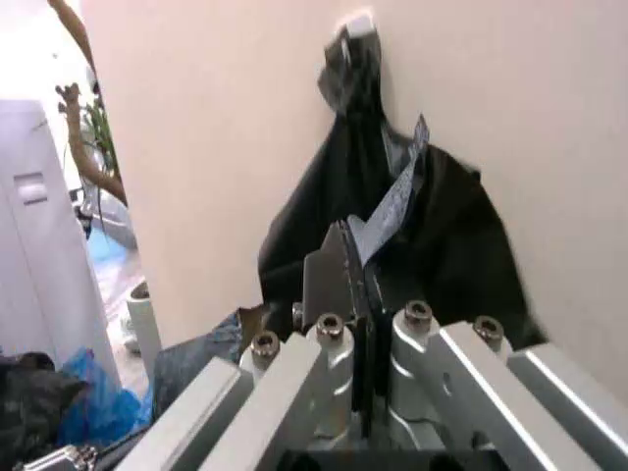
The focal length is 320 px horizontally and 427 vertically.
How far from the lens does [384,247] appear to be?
124mm

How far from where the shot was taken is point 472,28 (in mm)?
318

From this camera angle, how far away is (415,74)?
0.353m

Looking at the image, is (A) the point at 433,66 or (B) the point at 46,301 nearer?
(A) the point at 433,66

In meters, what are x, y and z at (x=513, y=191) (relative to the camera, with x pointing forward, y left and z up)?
(0.332, -0.212, 0.037)

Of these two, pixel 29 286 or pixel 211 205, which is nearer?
pixel 211 205

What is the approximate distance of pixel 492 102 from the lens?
32.4 centimetres

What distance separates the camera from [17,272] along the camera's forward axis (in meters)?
1.010

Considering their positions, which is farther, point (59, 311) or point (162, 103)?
point (59, 311)

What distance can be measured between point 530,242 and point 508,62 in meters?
0.140

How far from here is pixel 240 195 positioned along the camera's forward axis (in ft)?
1.707

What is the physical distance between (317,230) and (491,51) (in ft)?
0.759

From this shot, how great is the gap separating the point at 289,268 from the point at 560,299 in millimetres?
296

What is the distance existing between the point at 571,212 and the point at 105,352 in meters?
1.394

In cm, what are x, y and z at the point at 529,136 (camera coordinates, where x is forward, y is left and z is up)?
(31.5, -21.6, 7.6)

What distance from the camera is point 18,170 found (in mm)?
1019

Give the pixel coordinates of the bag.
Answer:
(392,200)

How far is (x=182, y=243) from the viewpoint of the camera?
62.1 cm
